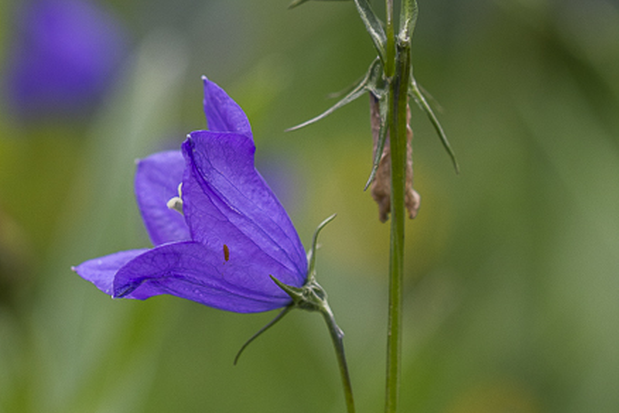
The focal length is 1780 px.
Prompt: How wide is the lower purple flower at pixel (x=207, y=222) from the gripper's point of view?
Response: 1.9 cm

